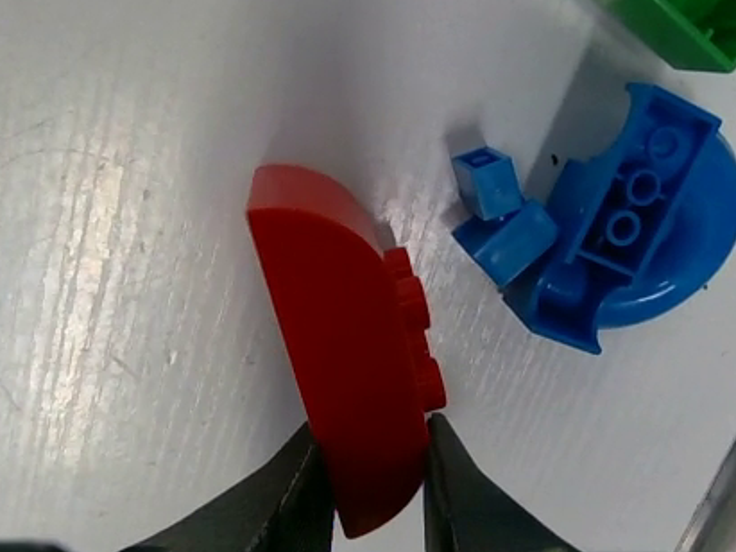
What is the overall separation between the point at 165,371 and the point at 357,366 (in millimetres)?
50

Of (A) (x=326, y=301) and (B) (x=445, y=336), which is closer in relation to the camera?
(A) (x=326, y=301)

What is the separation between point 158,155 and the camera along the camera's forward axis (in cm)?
13.2

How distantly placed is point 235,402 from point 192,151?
52 mm

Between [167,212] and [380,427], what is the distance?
0.057 meters

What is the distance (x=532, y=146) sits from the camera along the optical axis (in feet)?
0.458

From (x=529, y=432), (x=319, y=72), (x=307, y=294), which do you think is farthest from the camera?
(x=529, y=432)

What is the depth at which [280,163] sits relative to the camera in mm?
135

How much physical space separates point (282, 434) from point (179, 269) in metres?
0.042

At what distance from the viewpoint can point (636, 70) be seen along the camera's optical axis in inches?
5.41

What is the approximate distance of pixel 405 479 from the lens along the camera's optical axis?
0.330 ft

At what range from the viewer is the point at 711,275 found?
14.1 centimetres

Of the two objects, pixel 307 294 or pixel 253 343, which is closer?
pixel 307 294

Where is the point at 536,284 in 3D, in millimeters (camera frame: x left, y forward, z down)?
(-32, 134, 2)

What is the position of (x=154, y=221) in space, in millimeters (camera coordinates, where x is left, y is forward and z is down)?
(40, 136, -10)

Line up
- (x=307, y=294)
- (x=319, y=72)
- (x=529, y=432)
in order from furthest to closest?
1. (x=529, y=432)
2. (x=319, y=72)
3. (x=307, y=294)

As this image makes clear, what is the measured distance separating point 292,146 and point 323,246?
34mm

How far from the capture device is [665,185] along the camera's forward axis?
4.99 inches

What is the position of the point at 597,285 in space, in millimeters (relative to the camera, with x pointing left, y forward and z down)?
(-45, 136, 2)

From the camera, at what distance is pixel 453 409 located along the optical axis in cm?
15.5

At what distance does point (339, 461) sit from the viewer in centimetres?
11.0
